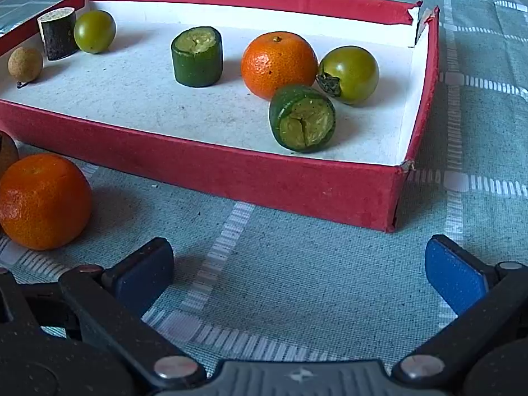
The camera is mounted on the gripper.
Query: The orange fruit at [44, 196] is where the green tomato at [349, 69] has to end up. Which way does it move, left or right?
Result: left
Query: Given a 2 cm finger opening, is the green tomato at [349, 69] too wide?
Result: yes
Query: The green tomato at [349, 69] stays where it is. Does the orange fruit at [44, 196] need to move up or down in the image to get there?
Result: up
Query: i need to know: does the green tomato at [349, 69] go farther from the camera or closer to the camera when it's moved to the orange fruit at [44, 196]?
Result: closer
